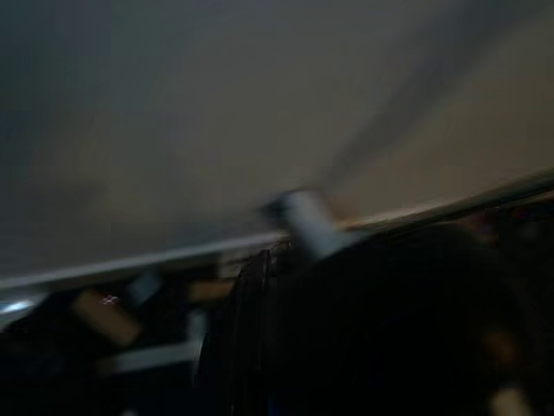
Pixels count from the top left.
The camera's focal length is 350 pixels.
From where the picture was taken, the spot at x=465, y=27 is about 30.4 centimeters away.
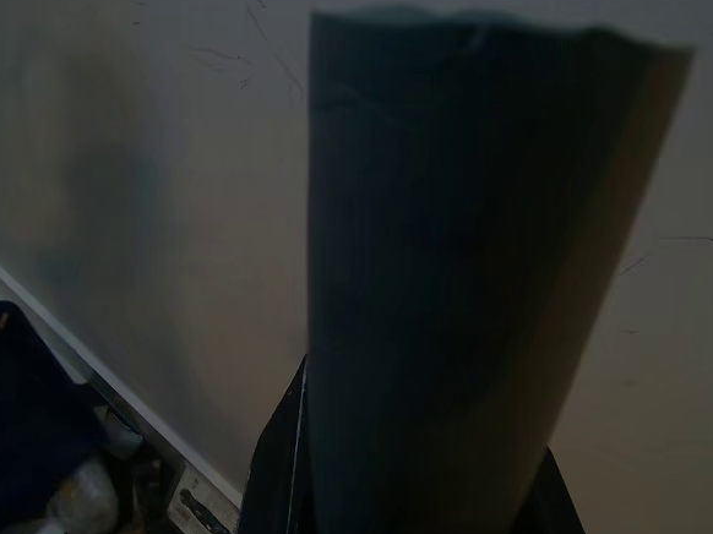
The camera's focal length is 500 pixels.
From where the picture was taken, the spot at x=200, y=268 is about 44.1 centimeters away.
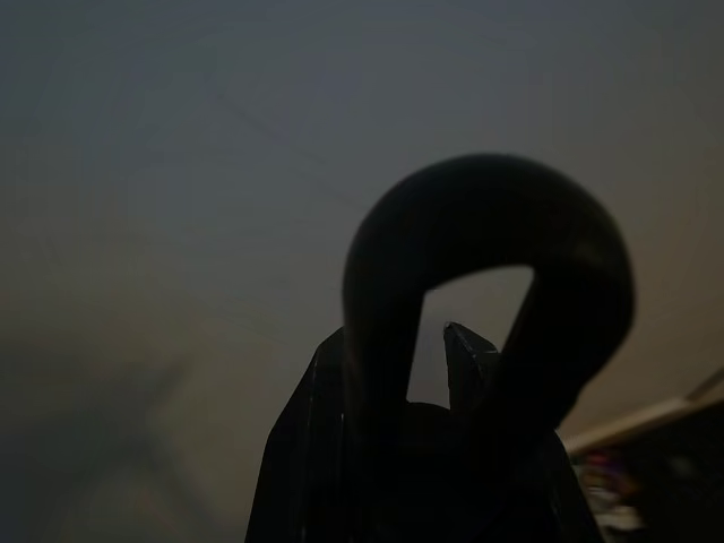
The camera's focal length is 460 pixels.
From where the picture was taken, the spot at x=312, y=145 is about 22.8 centimeters away.
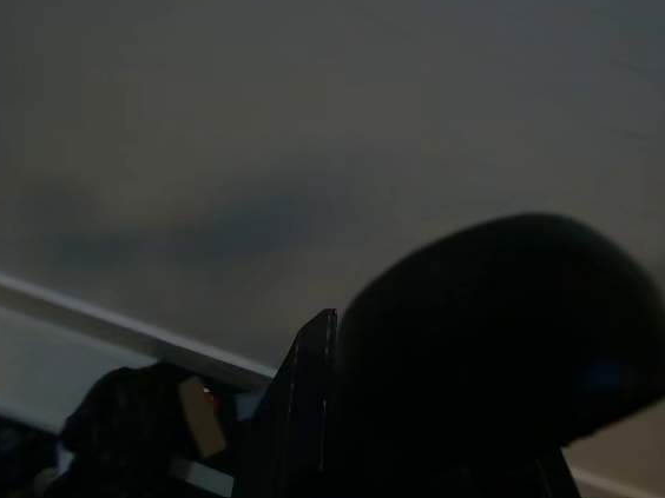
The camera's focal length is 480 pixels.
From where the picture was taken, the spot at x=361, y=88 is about 40.7 centimeters away.
